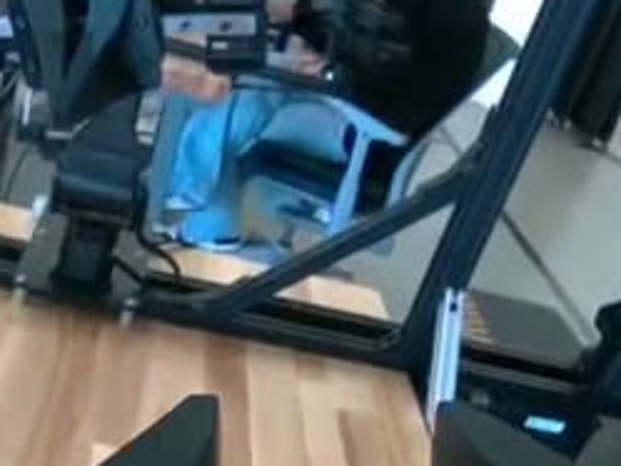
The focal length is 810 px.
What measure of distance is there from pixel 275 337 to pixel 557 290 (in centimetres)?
286.5

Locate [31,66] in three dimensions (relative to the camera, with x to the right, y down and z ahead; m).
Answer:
(-0.139, -0.082, 0.400)

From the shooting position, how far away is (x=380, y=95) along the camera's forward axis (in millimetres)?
1828

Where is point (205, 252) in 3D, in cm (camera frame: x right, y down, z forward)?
(-12.7, 2.5, 96.8)

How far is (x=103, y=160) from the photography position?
0.749m

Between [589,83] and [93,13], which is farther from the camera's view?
[589,83]

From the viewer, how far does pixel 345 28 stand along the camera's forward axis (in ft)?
6.124

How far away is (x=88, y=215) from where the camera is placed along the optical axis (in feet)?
2.557

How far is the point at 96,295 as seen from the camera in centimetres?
79.7

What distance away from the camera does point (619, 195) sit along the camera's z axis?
5127 millimetres

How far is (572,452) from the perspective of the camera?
0.933m

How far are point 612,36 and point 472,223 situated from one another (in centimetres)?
578.0

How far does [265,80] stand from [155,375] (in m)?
1.268

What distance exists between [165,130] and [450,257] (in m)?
1.233

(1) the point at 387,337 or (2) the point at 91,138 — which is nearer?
(2) the point at 91,138

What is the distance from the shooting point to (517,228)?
4043mm

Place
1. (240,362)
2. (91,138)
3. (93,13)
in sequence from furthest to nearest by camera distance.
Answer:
(240,362), (91,138), (93,13)

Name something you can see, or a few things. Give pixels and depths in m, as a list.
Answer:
- seated person [440,3]: 1.793 m
